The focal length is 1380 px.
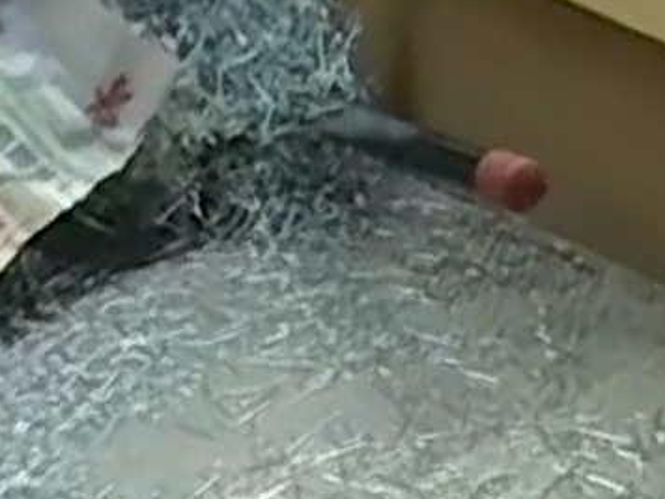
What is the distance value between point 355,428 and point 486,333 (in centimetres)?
11.3

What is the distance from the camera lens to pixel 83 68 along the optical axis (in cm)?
84.7

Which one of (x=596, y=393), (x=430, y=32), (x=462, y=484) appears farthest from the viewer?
(x=430, y=32)

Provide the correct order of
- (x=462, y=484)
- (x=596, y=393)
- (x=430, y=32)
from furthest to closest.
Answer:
(x=430, y=32), (x=596, y=393), (x=462, y=484)

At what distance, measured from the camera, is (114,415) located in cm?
72.7

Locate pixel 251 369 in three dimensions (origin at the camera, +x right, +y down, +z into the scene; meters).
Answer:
(-0.045, 0.067, 0.766)

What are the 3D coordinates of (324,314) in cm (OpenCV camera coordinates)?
(-0.5, 3.9, 81.4)

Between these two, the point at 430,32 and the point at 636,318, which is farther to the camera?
the point at 430,32

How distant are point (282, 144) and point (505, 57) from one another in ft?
0.52

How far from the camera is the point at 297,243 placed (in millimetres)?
891

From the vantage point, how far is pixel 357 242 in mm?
902

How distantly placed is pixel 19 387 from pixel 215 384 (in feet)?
0.35

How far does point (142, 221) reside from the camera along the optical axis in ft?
2.85

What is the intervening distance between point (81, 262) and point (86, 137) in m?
0.08

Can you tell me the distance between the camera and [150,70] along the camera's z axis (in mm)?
841

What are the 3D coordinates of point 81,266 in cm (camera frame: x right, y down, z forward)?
(-15.6, 1.1, 86.7)

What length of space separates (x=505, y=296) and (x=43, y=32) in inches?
12.64

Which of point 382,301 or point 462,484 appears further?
point 382,301

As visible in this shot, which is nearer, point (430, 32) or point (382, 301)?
point (382, 301)

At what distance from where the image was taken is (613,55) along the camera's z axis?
81.8cm

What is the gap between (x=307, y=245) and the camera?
0.89 metres

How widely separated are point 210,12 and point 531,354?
30.5cm

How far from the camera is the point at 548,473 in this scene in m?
0.67
